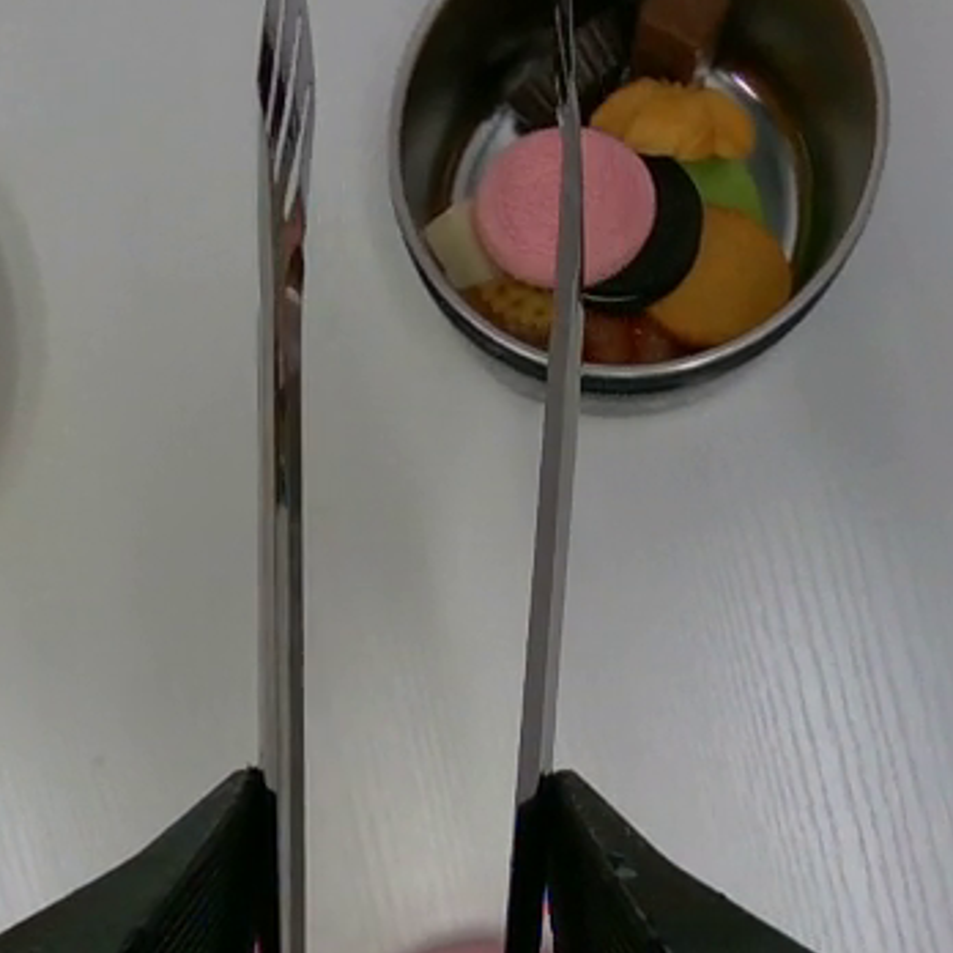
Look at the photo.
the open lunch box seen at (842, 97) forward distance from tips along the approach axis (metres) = 0.190
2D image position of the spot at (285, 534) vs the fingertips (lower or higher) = higher
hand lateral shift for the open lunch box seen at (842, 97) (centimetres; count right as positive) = 10.6
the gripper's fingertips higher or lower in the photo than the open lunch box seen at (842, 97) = lower
